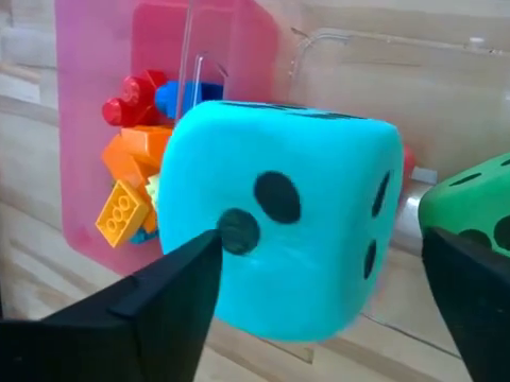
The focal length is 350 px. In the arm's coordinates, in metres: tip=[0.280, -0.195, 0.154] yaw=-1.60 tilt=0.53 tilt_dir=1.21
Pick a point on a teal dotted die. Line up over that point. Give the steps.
Teal dotted die: pixel (282, 173)
Where the gripper would land: (331, 249)
Gap right in the picture ≈ -0.015 m
Gap up in the picture ≈ 0.024 m
Picture right, in the arm's axes = (cos(yaw), sin(yaw)) = (cos(-1.60), sin(-1.60)) = (-0.029, -1.000)
Picture up, in the arm's axes = (-sin(yaw), cos(yaw)) = (1.000, -0.029)
Move = gap right × picture right + gap up × picture up = -0.015 × (-0.029, -1.000) + 0.024 × (1.000, -0.029) = (0.024, 0.014) m
Target = tip + move = (0.280, -0.195) + (0.024, 0.014) = (0.304, -0.181) m
Length of the move = √(0.024² + 0.014²) = 0.028 m
Lined up to begin with (within 0.02 m)? 0.028 ≥ 0.02, so no
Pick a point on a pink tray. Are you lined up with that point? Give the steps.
Pink tray: pixel (119, 35)
Where the gripper would land: (331, 249)
Gap right in the picture ≈ -0.291 m
Gap up in the picture ≈ 0.125 m
Picture right, in the arm's axes = (cos(yaw), sin(yaw)) = (cos(-1.60), sin(-1.60)) = (-0.029, -1.000)
Picture up, in the arm's axes = (-sin(yaw), cos(yaw)) = (1.000, -0.029)
Move = gap right × picture right + gap up × picture up = -0.291 × (-0.029, -1.000) + 0.125 × (1.000, -0.029) = (0.133, 0.287) m
Target = tip + move = (0.280, -0.195) + (0.133, 0.287) = (0.413, 0.092) m
Length of the move = √(0.133² + 0.287²) = 0.316 m
Lined up (within 0.02 m)? 0.316 ≥ 0.02, so no
